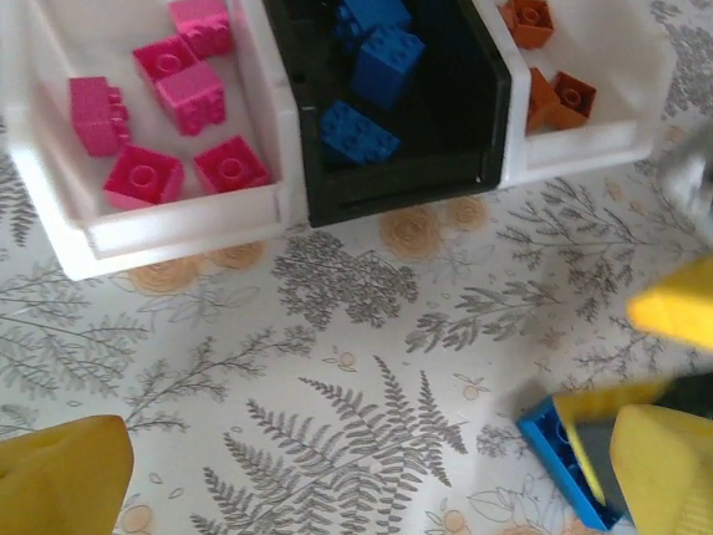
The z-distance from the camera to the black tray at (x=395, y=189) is 10.7 inches.
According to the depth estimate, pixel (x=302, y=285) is 11.1 inches from the camera.
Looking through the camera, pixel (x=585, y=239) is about 12.9 inches away.
